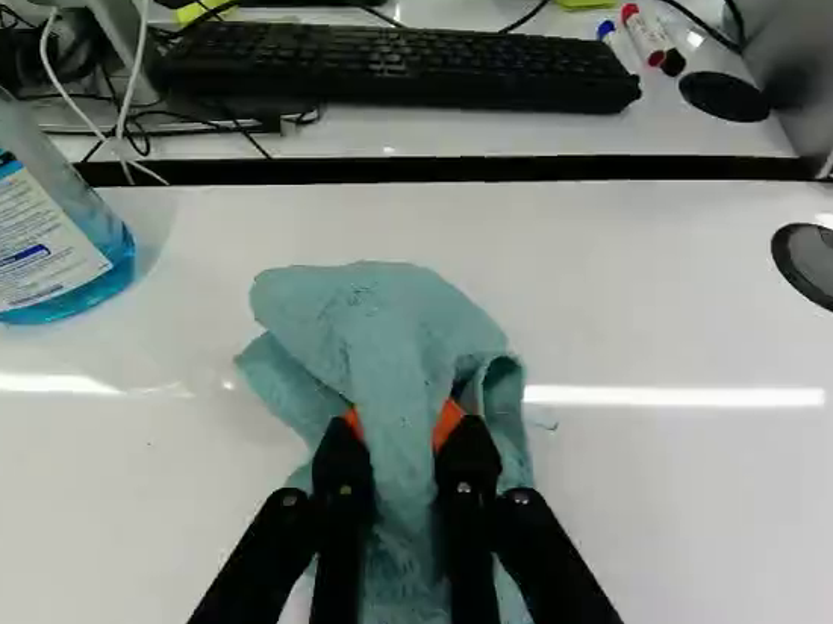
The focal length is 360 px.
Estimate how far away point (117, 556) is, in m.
0.18
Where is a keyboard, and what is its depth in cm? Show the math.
Position in the image: (318, 64)
Edges: (166, 56), (636, 77)
Span in pixels = sqrt((636 - 166)^2 + (77 - 56)^2) = 470 px
True span ≈ 44.1 cm
Distance = focal length * true span / span in pixels = 360 * 44.1 / 470 = 33.8 cm
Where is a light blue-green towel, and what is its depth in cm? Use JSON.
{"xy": [379, 336], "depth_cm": 12.8}
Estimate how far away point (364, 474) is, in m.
0.11
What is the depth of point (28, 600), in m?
0.17
